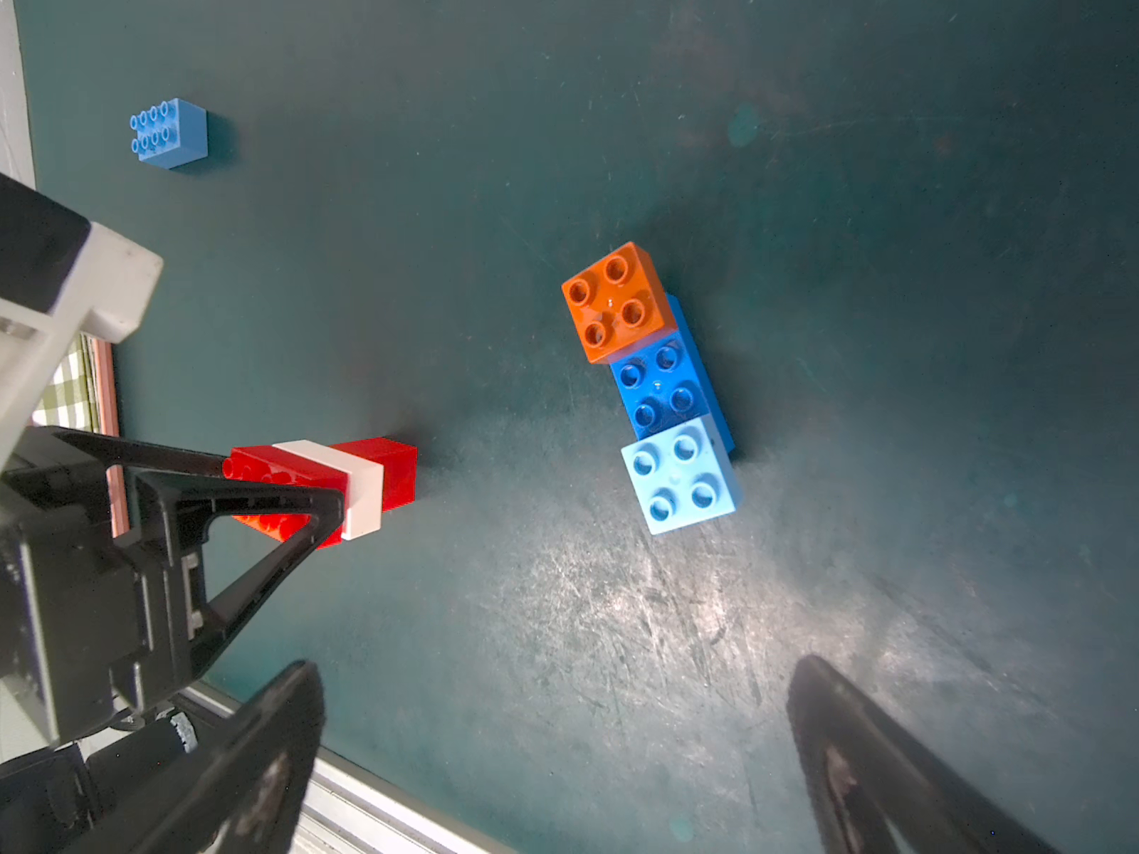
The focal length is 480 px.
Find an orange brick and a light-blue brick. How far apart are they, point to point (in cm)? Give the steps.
Orange brick: pixel (616, 303), depth ≈ 17.8 cm
Light-blue brick: pixel (678, 474), depth ≈ 17.0 cm
Offset in the image plane ≈ 6.2 cm
Depth offset = 17.8 - 17.0 = 0.8 cm
Distance = √(offset in the image plane² + depth offset²) = √(6.2² + 0.8²) = 6.3 cm
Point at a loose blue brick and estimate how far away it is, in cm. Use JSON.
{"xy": [168, 134], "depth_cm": 35.8}
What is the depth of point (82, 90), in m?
0.469
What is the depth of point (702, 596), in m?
0.208
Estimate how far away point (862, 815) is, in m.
0.076
